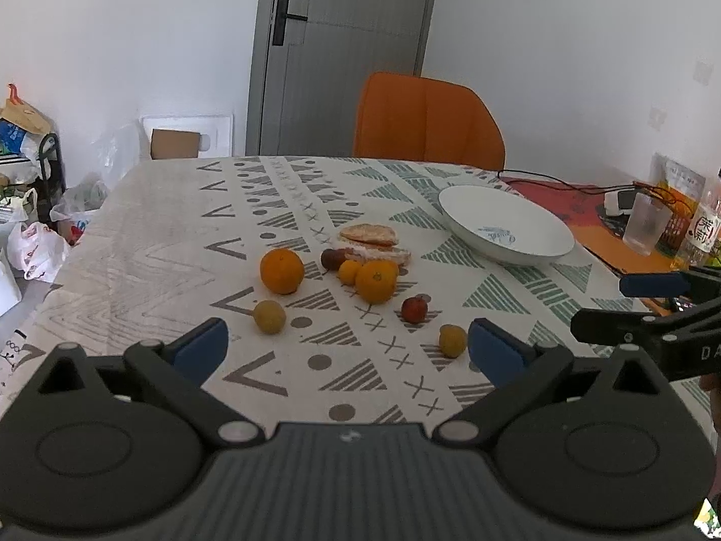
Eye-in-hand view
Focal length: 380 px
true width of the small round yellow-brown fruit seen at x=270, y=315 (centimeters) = 2.8
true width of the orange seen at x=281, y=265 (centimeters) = 4.0
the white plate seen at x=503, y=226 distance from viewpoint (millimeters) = 533
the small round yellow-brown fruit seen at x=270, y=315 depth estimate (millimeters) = 293
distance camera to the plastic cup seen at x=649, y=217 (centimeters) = 54.1
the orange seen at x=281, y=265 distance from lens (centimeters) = 33.2
